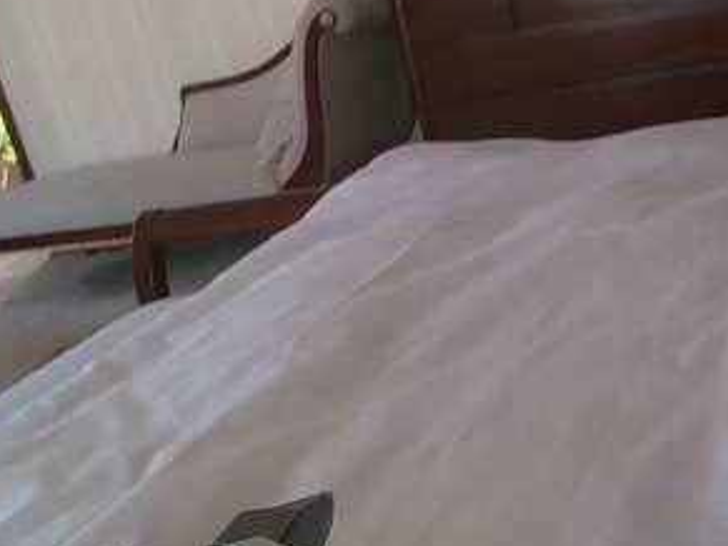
the camera and the spot at pixel (604, 81) more than 200 centimeters apart?
yep
Which is nearer to us in this shot, the spot at pixel (211, 106) or the spot at pixel (283, 266)?
spot at pixel (283, 266)
Relative to the camera, is the spot at pixel (704, 376) farther off than the spot at pixel (379, 11)?
nope
Which is at less depth: the spot at pixel (353, 499) or the spot at pixel (711, 28)?
spot at pixel (353, 499)
Taking depth into account, what's the distance between the spot at pixel (711, 28) and the spot at pixel (283, 266) (centimeters)? Roughly is fine. Just the number.
200
